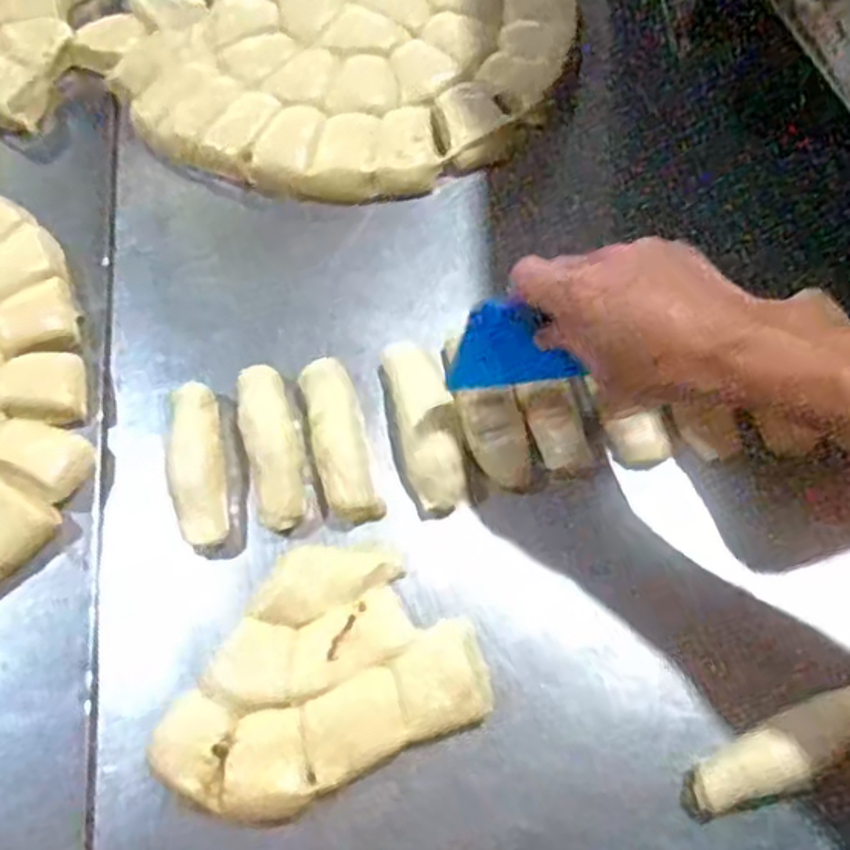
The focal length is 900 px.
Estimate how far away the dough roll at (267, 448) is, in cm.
55.5
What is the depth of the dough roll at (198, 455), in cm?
55.4
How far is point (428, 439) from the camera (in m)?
0.539
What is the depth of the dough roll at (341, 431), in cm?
55.4
